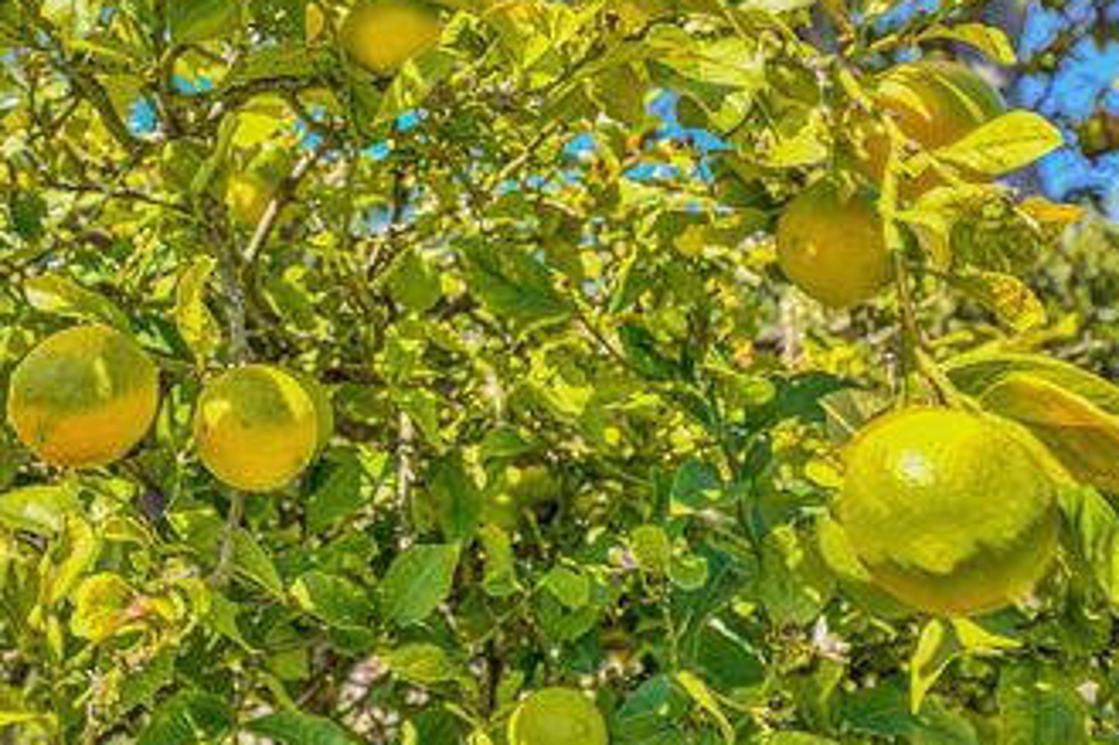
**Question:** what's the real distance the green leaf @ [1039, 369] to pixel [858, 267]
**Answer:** Just about 160 millimetres.

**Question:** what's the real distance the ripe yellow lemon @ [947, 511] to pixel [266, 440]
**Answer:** Just about 283 millimetres.

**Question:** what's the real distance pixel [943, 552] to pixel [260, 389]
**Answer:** Just about 285 millimetres.

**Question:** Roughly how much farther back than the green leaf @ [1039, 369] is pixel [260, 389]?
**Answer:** Pixel [260, 389] is 152 millimetres farther back.

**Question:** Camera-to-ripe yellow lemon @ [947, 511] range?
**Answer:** Looks like 617 millimetres.

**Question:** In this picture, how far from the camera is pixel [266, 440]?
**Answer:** 795 millimetres, roughly.

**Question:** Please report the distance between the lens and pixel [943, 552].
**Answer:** The camera is 626 millimetres from pixel [943, 552].

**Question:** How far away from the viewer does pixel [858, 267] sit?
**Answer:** I'd say 801 millimetres.

